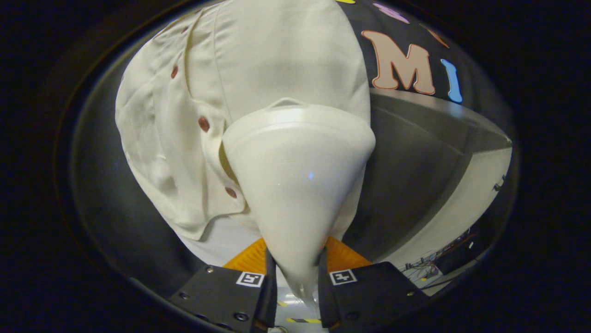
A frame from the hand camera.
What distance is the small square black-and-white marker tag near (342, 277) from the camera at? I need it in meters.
The camera is 0.056 meters from the small square black-and-white marker tag near (342, 277).
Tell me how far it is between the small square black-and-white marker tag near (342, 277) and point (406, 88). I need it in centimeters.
It's about 59.4 centimeters.
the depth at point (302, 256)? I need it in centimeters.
Close to 8.7 centimeters.
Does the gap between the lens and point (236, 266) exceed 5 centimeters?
Yep.
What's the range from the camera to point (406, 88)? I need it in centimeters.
Roughly 33.4 centimeters.
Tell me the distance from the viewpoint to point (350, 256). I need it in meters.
It's 0.086 meters away.
